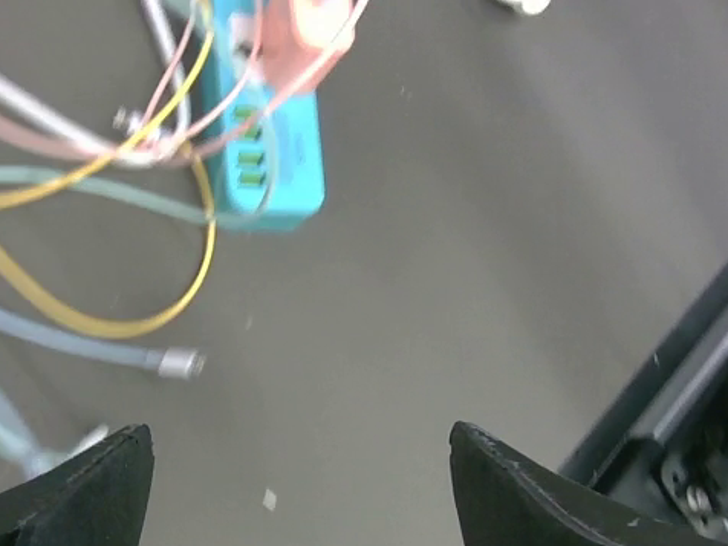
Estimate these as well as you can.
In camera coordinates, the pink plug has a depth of 9.4 inches.
